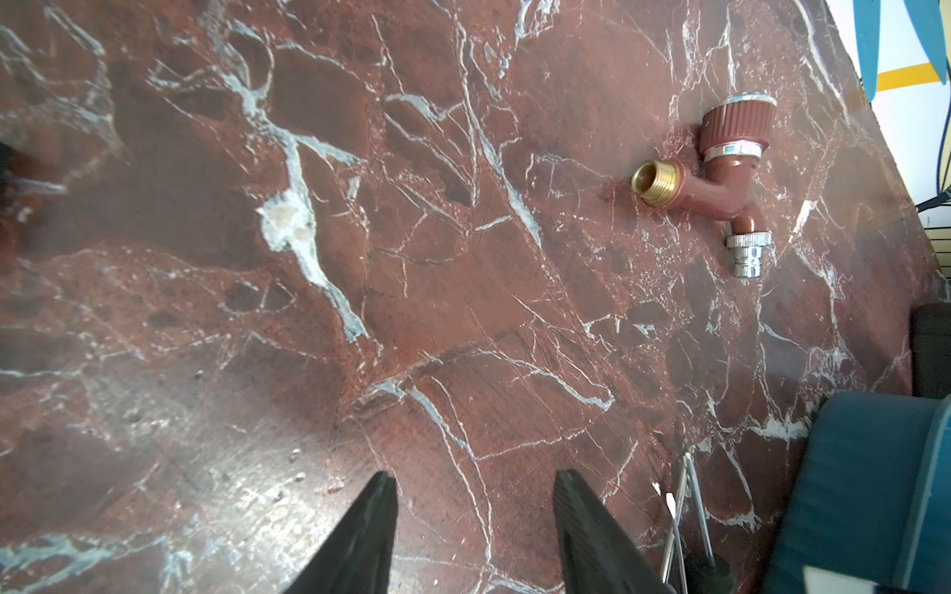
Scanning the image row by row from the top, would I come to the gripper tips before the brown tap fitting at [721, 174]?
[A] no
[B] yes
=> A
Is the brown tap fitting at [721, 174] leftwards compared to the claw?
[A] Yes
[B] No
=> B
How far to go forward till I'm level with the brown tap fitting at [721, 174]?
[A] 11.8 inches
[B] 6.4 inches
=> B
